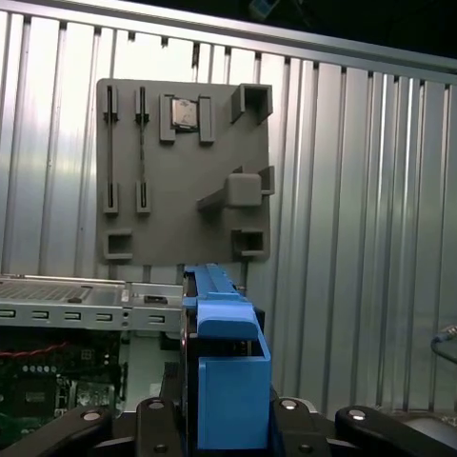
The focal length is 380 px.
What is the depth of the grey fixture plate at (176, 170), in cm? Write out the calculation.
Real size ≈ 20.2 cm
Opposite edges: (97, 174), (274, 175)
Apparent size = √((274 - 97)² + (175 - 174)²) = 177 px
Distance = focal length · real size / apparent size = 380 · 20.2 / 177 = 43.4 cm
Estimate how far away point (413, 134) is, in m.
0.515
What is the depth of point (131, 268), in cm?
44.4
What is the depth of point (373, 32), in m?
1.437
